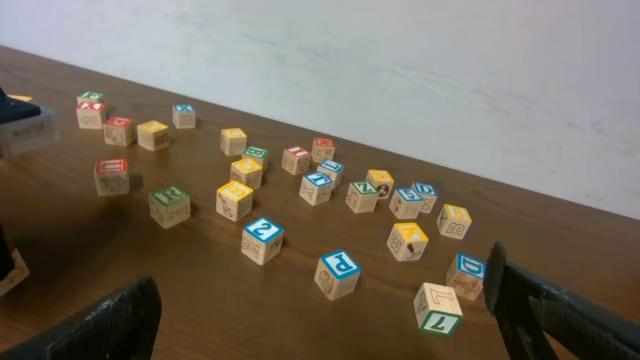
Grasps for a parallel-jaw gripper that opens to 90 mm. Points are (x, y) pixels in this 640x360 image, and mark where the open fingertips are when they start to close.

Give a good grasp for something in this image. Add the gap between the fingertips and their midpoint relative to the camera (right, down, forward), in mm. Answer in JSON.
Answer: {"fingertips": [[386, 205], [437, 208]], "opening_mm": 79, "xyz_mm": [132, 40, 450]}

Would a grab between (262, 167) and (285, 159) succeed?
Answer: No

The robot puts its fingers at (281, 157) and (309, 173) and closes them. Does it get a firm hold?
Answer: Yes

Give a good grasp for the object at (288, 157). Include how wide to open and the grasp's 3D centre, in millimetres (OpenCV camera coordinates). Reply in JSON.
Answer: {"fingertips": [[275, 161], [315, 168]], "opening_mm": 59, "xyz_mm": [-32, -20, 487]}

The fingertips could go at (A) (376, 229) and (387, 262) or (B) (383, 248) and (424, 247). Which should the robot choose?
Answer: B

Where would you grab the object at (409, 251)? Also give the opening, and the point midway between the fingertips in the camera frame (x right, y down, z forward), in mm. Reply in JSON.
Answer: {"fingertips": [[386, 228], [422, 270]], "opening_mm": 70, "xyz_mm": [99, 80, 372]}

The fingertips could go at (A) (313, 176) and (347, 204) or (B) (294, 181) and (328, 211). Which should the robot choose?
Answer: B

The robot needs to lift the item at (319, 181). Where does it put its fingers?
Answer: [[296, 181], [330, 209]]

